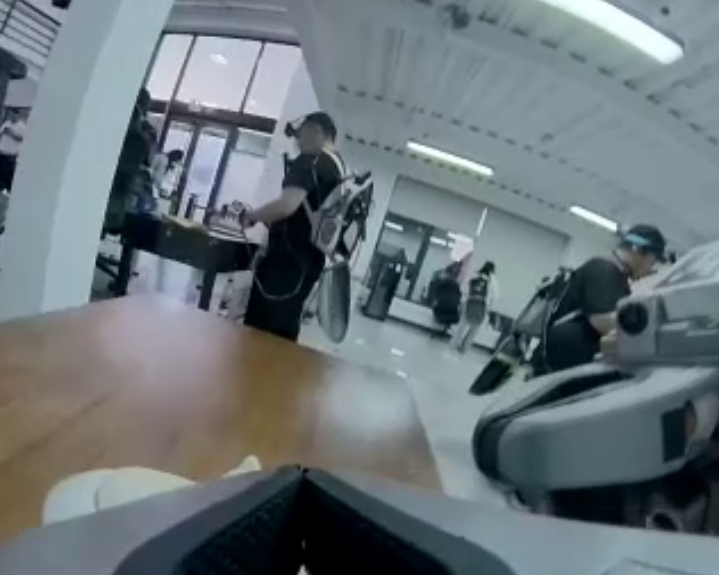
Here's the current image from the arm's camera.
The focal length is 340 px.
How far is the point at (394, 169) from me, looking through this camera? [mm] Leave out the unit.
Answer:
4236
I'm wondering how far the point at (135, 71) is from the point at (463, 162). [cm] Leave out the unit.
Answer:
397.7
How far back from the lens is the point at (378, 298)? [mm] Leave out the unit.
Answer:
4316
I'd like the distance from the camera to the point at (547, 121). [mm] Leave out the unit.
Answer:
3378
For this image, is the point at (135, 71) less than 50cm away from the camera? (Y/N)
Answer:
N
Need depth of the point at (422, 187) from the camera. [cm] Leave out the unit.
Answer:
427.9
